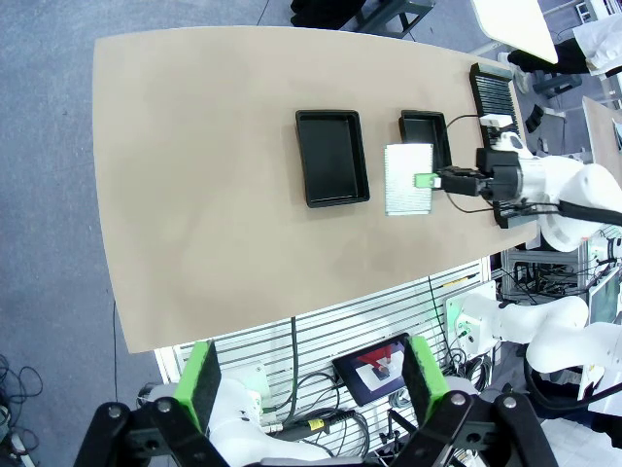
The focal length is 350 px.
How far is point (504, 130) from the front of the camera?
505mm

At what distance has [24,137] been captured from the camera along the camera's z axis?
107.8 centimetres

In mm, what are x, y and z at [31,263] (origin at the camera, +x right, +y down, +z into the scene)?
(-1170, 105, 1122)

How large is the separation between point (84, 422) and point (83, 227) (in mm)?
903

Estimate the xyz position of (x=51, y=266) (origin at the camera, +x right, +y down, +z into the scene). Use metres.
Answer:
(-1.077, 0.117, 1.163)

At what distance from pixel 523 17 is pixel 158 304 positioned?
5.280 ft

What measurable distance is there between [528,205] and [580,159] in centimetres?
148.3

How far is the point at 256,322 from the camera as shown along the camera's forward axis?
0.644 m

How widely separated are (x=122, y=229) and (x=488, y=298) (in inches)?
42.45

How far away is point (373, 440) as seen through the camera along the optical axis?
36.84 inches

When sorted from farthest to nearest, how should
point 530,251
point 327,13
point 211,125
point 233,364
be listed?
1. point 530,251
2. point 327,13
3. point 233,364
4. point 211,125

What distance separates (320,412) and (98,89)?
90.3cm

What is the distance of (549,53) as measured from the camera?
1.126 meters

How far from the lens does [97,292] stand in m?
1.248

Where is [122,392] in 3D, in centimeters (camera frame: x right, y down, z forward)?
(-83.9, 68.5, 128.8)

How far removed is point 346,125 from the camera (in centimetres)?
70.8

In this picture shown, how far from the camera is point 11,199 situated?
1.071 m

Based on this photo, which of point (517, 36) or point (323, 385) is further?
point (517, 36)

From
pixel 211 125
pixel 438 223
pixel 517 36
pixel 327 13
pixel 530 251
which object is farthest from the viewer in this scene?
pixel 530 251

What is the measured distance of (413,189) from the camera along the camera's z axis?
1.837 feet

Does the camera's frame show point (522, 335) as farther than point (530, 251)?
No

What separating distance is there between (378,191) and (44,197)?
1.312 meters

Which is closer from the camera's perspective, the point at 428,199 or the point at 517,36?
the point at 428,199
